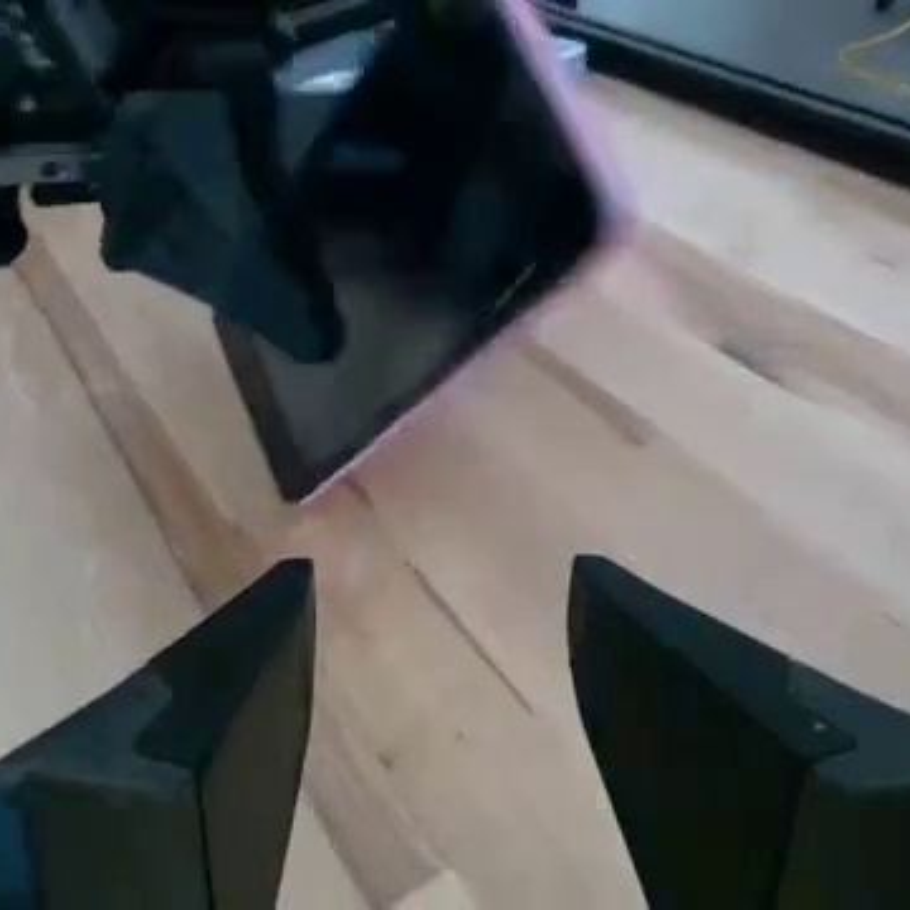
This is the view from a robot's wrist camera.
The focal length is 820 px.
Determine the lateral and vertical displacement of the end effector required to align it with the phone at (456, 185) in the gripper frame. Move the gripper 0.3 inches right and 1.9 inches up.
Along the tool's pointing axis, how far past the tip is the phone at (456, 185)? Looks like 3.4 inches.
